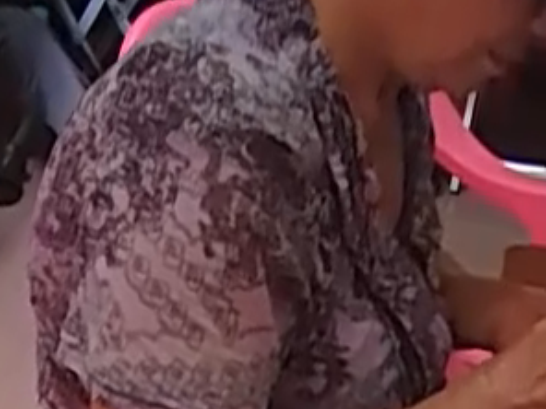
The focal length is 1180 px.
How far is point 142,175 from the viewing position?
2.076 feet

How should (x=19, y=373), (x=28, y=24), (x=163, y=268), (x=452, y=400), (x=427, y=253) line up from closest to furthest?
(x=163, y=268), (x=452, y=400), (x=427, y=253), (x=19, y=373), (x=28, y=24)

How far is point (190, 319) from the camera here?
62.5 cm

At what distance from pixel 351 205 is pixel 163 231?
0.136 m

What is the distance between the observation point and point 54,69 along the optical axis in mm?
2046

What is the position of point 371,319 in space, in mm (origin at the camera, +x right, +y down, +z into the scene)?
(60, 71, 729)

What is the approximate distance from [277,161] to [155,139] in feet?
0.223

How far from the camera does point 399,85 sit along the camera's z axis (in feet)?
2.354

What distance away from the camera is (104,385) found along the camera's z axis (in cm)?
63.3

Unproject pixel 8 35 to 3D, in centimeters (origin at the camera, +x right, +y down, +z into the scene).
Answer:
(-48.3, -30.8, 211.9)

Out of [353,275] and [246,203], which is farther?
[353,275]

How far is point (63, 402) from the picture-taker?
75.5 centimetres

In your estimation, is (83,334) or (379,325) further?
(379,325)

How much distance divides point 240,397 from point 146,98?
0.571 ft

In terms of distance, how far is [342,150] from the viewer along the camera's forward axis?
680mm

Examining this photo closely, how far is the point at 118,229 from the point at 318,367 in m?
0.154

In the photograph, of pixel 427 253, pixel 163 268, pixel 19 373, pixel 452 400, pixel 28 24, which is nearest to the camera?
pixel 163 268

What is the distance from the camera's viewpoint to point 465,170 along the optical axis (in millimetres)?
1335

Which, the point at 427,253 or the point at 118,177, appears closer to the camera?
the point at 118,177

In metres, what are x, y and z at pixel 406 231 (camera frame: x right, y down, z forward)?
(0.091, 0.018, 0.806)

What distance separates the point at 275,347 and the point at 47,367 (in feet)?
0.606

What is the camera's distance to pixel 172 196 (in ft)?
2.056

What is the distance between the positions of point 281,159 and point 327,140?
5.1 centimetres
